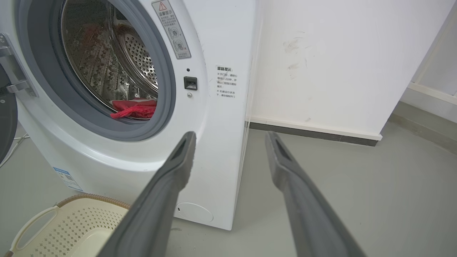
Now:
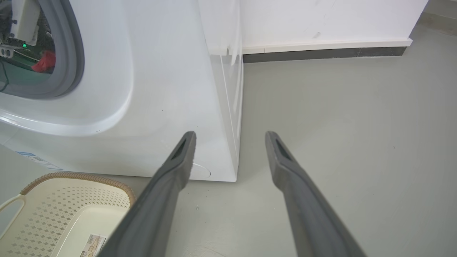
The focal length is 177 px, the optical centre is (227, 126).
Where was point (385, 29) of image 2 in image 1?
[360, 125]
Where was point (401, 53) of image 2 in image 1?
[374, 144]
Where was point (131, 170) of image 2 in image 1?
hidden
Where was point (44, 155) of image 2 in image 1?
[78, 176]
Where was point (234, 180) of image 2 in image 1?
[229, 228]
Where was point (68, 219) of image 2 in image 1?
[79, 237]
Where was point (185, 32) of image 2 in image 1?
[233, 135]
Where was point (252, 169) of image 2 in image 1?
[245, 222]
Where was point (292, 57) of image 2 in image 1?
[288, 132]
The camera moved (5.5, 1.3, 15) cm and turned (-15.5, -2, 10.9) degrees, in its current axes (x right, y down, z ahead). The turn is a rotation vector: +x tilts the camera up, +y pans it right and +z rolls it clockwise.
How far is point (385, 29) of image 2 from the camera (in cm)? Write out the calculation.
Same point in image 1: (360, 125)
Lens distortion: too large to triangulate
Depth by eye: about 64.5 cm
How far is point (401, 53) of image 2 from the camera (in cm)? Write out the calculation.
Same point in image 1: (374, 144)
Lens distortion: too large to triangulate
Depth by eye: about 70.2 cm
